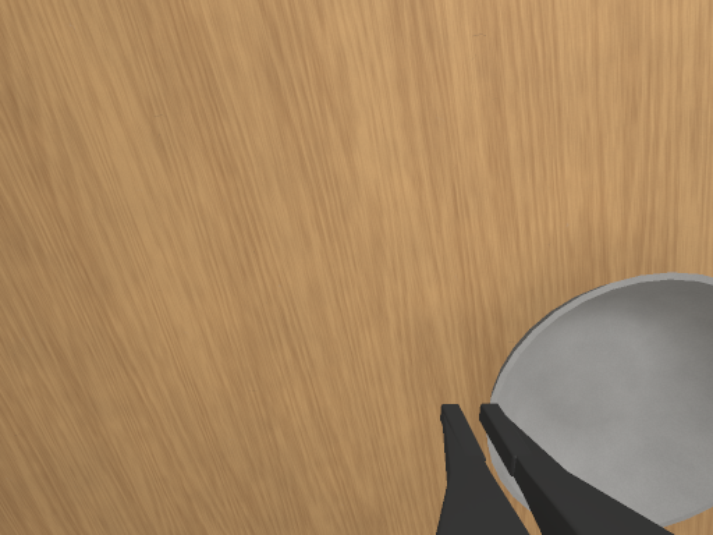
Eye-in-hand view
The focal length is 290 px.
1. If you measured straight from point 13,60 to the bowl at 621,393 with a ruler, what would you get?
The distance from point 13,60 to the bowl at 621,393 is 13.8 in.
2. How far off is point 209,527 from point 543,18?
Going straight from point 543,18 to point 209,527 covers 13.4 in.
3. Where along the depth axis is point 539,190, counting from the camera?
Seen from the camera, point 539,190 lies at a depth of 5.6 in.
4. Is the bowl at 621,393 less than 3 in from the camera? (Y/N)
N.
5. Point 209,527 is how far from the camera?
Point 209,527 lies at roughly 7.6 in from the camera.
